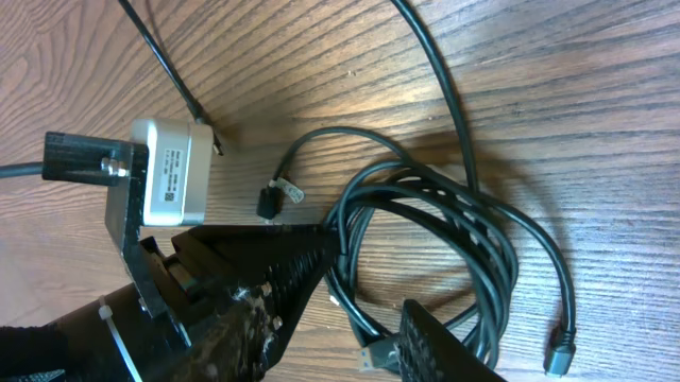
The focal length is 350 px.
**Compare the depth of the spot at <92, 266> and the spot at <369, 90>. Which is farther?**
the spot at <92, 266>

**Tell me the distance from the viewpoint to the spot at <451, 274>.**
19.4 cm

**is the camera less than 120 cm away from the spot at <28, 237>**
yep

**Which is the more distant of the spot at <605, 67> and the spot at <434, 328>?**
the spot at <605, 67>

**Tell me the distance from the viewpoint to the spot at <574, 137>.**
13.9 cm

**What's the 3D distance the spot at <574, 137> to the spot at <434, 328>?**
11.2 cm

